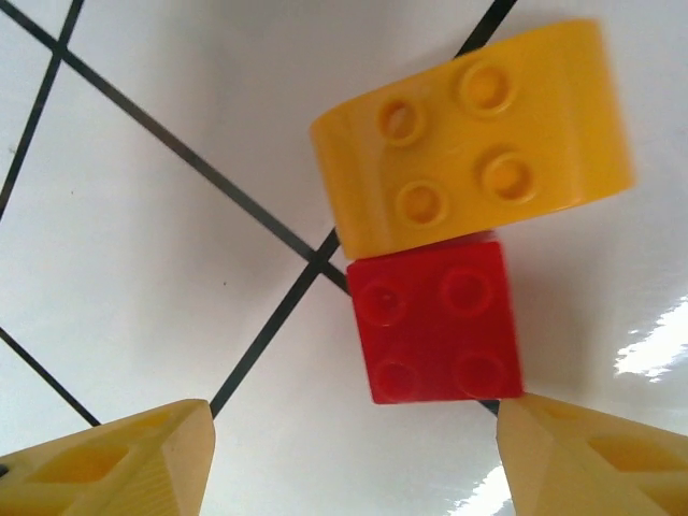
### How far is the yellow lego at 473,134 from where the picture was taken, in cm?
approximately 7.8 cm

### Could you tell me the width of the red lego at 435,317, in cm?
approximately 3.0 cm

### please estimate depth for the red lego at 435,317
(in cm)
approximately 8.3 cm

